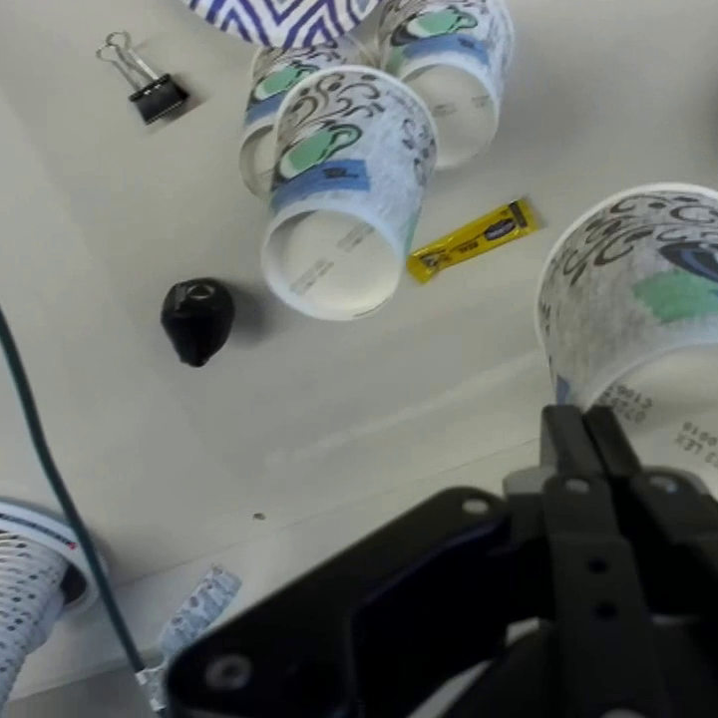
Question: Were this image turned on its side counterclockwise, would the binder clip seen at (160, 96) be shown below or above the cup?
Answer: below

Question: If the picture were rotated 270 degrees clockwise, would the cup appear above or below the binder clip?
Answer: above

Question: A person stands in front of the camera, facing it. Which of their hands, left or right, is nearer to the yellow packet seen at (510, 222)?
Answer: left

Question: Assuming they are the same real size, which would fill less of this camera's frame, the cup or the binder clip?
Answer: the binder clip

